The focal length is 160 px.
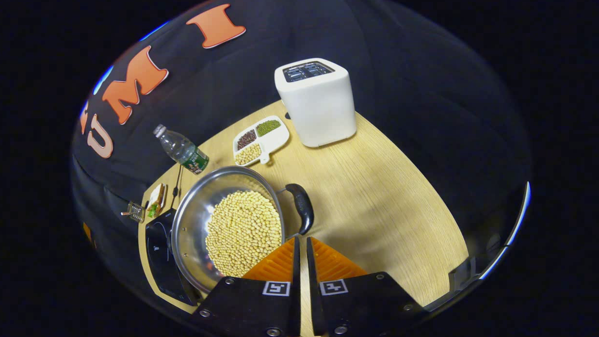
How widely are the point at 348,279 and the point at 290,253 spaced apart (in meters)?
0.06

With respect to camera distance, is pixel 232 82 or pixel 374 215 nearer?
pixel 374 215

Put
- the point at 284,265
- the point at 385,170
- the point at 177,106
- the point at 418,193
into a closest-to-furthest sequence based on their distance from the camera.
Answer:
1. the point at 284,265
2. the point at 418,193
3. the point at 385,170
4. the point at 177,106

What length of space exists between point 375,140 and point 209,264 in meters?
0.45

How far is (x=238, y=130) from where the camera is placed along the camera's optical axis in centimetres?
52.2

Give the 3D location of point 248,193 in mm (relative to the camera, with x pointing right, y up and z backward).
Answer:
(-99, -54, -287)

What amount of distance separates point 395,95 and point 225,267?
2.939 feet

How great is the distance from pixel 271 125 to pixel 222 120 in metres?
0.33

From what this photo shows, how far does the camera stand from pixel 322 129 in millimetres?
280

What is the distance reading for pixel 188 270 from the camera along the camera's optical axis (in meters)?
0.17

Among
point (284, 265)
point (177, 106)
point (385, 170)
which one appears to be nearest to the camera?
point (284, 265)

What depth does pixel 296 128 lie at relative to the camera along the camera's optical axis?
293 mm

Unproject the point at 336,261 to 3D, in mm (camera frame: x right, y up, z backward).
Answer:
(27, -76, -90)

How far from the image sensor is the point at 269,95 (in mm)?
576

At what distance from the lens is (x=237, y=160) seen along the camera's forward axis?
0.37 metres

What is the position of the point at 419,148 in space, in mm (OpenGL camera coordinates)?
(619, 122, -620)

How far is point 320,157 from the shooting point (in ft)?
1.02

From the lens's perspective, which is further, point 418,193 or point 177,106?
point 177,106

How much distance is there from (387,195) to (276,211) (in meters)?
0.18

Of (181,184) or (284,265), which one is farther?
(181,184)

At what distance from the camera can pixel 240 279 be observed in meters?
0.06

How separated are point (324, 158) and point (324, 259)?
9.27 inches

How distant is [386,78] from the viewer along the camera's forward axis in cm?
50.2
